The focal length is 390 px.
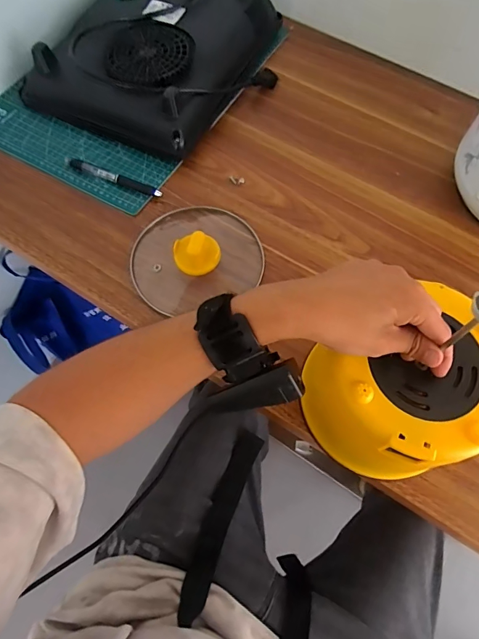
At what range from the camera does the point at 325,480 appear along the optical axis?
1.009 m

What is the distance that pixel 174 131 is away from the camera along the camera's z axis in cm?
53.0

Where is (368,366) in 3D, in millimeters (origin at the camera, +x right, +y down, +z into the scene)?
(105, 39, 314)

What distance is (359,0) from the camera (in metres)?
0.658

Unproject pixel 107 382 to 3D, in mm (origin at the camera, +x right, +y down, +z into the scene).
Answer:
(-94, 46, 282)

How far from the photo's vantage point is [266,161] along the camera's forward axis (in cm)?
56.7

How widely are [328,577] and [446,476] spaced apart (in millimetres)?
251

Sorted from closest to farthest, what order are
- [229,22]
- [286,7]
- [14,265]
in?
[229,22] → [286,7] → [14,265]

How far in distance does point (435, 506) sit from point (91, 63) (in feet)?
2.259

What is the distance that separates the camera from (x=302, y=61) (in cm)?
66.7

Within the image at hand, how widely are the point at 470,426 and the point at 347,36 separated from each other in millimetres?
703

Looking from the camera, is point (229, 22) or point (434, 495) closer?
point (434, 495)

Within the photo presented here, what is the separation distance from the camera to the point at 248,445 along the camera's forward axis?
571mm

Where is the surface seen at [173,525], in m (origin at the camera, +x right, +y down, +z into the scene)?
(-0.085, 0.269, 0.503)

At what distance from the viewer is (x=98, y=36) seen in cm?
57.9

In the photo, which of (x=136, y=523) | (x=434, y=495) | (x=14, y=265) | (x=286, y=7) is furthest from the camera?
(x=14, y=265)

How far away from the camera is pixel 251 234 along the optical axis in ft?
1.667

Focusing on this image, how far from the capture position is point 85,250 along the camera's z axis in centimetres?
50.1

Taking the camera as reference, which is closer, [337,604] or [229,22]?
[337,604]

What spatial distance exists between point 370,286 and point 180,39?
515 millimetres

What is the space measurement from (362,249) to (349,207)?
66mm

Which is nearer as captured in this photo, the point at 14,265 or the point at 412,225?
the point at 412,225

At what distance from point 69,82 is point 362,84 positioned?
0.453 m
